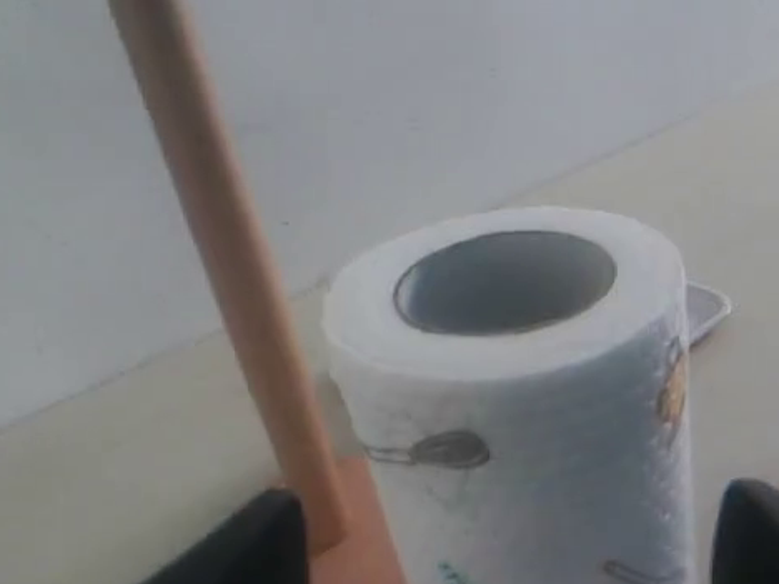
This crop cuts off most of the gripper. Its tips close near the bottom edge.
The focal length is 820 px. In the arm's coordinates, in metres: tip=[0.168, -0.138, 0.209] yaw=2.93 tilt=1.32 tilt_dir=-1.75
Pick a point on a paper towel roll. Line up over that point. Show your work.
Paper towel roll: pixel (508, 345)
Spot straight below the gripper: below the image
Error right in the image ≈ -0.001 m
Error up in the image ≈ 0.054 m
Image right, in the arm's axes = (cos(yaw), sin(yaw)) = (cos(2.93), sin(2.93)) = (-0.978, 0.210)
Image up, in the arm's axes = (-sin(yaw), cos(yaw)) = (-0.210, -0.978)
Move = error right · image right + error up · image up = -0.001 · (-0.978, 0.210) + 0.054 · (-0.210, -0.978) = (-0.010, -0.053) m
Target = tip + move = (0.168, -0.138) + (-0.010, -0.053) = (0.158, -0.191) m
Distance to move = √((-0.010)² + (-0.053)²) = 0.054 m
Already lined up (within 0.02 m)? 0.054 ≥ 0.02, so no
